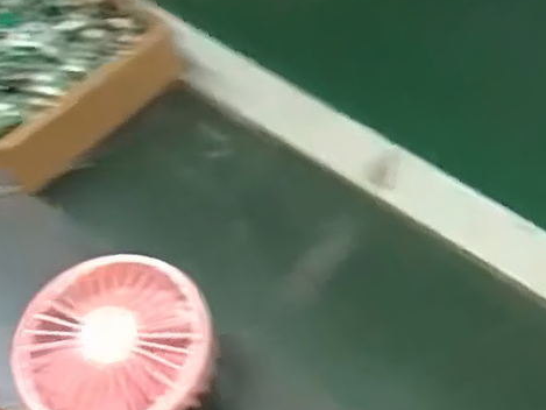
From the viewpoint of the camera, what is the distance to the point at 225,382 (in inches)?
16.37

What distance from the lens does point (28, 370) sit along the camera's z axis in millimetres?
366

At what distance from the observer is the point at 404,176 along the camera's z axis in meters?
0.489

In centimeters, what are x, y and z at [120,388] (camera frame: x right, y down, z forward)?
(-7.0, 8.5, 36.2)

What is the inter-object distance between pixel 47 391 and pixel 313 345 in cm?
14.3

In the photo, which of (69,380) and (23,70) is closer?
(69,380)

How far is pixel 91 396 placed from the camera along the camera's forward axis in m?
0.361

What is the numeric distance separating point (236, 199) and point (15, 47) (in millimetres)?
190

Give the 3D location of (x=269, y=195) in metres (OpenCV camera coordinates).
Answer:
(-0.002, -0.006, 0.482)

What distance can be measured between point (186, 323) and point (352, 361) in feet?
0.337

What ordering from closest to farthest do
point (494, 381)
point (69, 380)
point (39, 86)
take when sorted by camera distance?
point (69, 380)
point (494, 381)
point (39, 86)

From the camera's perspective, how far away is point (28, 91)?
504mm

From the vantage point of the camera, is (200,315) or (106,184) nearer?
(200,315)

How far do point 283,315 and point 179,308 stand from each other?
0.080m

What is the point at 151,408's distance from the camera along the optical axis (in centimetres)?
35.4

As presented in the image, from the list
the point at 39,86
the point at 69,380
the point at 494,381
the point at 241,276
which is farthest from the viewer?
the point at 39,86

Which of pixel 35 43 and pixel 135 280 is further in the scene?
pixel 35 43

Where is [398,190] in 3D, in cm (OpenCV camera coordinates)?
(8.1, -0.9, 48.4)

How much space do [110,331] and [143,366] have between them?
0.081ft

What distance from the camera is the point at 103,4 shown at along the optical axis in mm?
522

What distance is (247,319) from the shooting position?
436 millimetres

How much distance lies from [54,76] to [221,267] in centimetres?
17.4

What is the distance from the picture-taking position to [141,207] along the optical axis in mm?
489
